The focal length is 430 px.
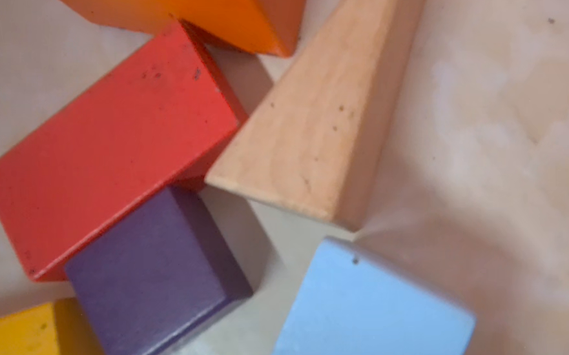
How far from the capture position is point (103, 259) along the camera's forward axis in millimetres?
106

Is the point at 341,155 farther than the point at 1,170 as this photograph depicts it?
No

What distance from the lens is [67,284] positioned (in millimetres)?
125

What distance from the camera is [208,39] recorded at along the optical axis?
0.390ft

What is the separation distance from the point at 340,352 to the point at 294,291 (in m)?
0.035

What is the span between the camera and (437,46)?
10.6 centimetres

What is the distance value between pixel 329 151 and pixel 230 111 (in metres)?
0.033

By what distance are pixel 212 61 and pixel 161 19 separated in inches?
0.55

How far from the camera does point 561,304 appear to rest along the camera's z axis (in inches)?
3.42

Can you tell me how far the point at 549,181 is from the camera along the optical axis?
0.304ft

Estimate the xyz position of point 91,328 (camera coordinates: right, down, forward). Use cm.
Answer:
(-4.6, 3.6, 11.5)

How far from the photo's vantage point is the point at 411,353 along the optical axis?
69 millimetres

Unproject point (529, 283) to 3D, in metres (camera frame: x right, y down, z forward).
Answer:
(0.057, 0.023, 0.090)

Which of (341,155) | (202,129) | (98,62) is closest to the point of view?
(341,155)

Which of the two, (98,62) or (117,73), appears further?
(98,62)

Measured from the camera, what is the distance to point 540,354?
8.6cm

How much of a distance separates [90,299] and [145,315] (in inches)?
0.54

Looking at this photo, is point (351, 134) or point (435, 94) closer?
point (351, 134)

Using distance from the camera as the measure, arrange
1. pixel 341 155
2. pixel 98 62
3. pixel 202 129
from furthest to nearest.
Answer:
1. pixel 98 62
2. pixel 202 129
3. pixel 341 155

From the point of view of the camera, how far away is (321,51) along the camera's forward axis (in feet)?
0.272

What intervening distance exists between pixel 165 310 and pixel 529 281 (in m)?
0.082

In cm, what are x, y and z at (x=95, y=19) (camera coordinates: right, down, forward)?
(-4.8, -3.8, 13.1)

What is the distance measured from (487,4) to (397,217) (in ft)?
0.176
